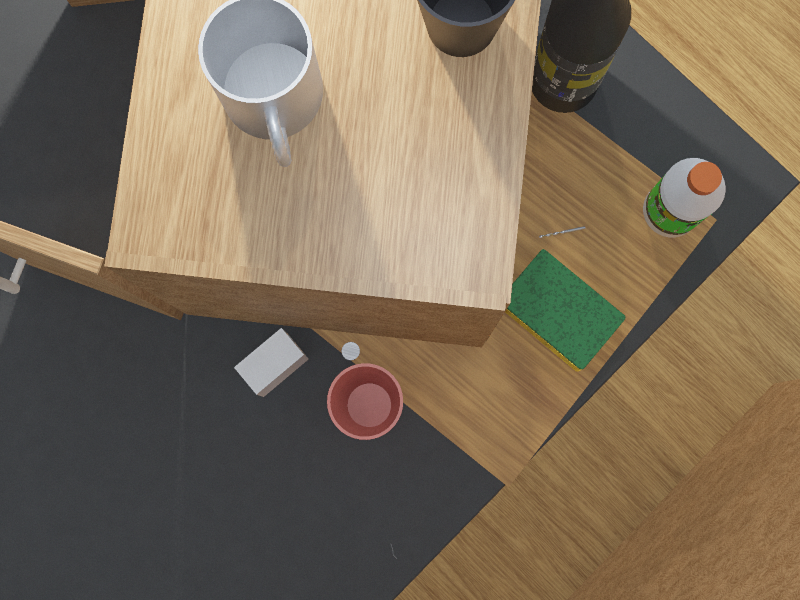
[request] In the actual world, the spot at pixel <341, 182> is how far from the mug seen at <262, 67>, in centimetres?
[reply] About 11.4cm
[request] In the actual world, the cup seen at <365, 401> is how far from the coin seen at <350, 351>, in centimetres?
[reply] About 5.6cm
[request] In the actual world, the spot at pixel <546, 557> is how far from the block seen at <271, 363>, in centimetres?
[reply] About 88.4cm
[request] In the actual world, the spot at pixel <598, 408> is how far from the spot at pixel <594, 562>, in centimetres?
[reply] About 25.7cm
[request] In the actual world, the spot at pixel <61, 2> is how far from the spot at pixel <74, 0>, in centimetres?
[reply] About 2.9cm
